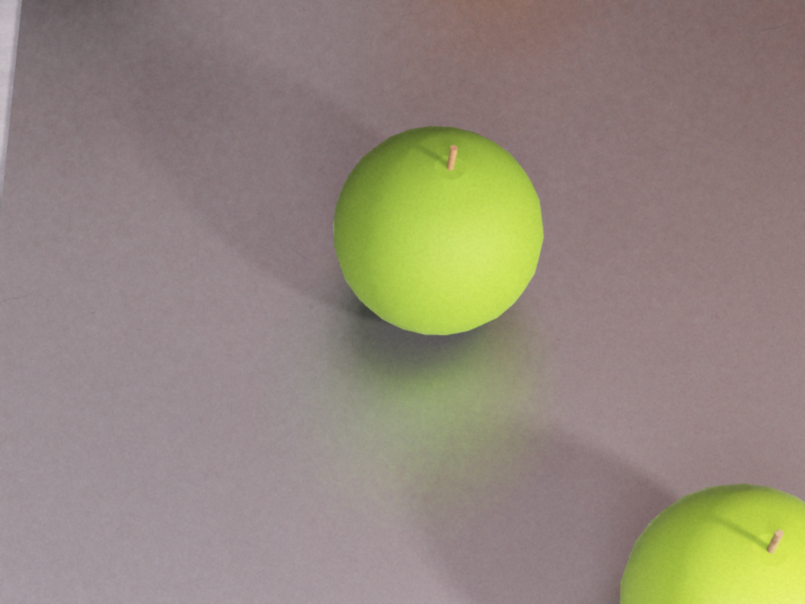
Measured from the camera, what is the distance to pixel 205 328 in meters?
0.688

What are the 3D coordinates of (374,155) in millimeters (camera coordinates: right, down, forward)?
(-10, -51, 668)

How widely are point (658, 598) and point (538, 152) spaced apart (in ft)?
0.764

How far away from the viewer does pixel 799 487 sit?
67.4 centimetres

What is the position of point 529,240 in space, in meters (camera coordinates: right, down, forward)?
(0.044, -0.021, 0.663)

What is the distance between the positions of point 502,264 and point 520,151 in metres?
0.112

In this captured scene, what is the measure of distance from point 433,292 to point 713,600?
14.9cm

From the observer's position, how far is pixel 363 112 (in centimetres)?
75.9

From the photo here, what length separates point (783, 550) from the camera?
22.65 inches

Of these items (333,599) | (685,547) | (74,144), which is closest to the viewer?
(685,547)

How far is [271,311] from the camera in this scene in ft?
2.283

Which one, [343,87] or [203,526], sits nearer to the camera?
[203,526]

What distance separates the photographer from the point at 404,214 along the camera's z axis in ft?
2.125

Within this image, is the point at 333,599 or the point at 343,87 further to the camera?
the point at 343,87

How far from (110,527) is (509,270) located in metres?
0.161

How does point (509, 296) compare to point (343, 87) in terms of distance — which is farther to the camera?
point (343, 87)

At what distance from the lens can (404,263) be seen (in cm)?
64.9

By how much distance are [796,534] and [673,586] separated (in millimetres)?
41

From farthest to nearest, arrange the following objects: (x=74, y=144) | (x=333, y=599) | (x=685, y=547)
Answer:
1. (x=74, y=144)
2. (x=333, y=599)
3. (x=685, y=547)

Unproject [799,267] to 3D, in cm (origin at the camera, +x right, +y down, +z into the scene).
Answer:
(15.3, -1.4, 73.5)

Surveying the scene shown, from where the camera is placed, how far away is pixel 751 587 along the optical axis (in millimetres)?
568

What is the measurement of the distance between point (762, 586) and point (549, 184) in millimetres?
227

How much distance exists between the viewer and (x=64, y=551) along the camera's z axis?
24.75 inches
